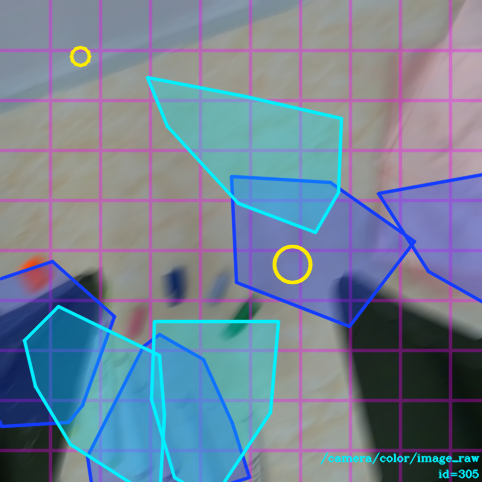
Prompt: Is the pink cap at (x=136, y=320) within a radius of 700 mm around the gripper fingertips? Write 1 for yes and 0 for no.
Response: 1

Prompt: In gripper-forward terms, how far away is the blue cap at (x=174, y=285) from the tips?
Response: 147 mm along the approach axis.

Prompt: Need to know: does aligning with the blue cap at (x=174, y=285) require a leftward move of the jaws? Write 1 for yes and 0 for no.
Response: 1

